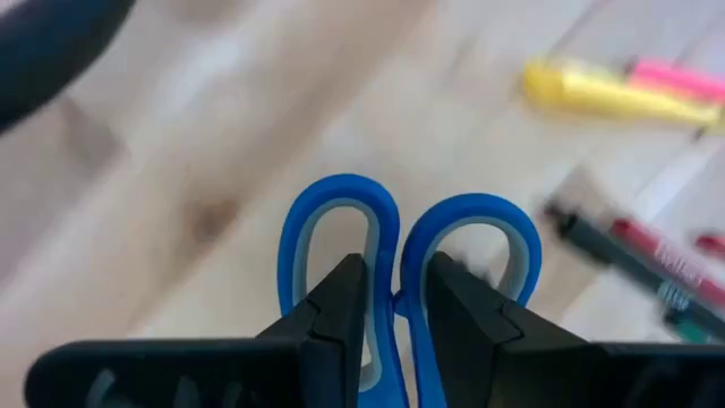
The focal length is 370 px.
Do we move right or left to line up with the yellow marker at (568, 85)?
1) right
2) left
1
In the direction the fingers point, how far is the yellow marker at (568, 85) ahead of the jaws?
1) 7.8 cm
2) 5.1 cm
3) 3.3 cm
2
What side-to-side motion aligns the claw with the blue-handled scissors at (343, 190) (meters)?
Left 0.016 m
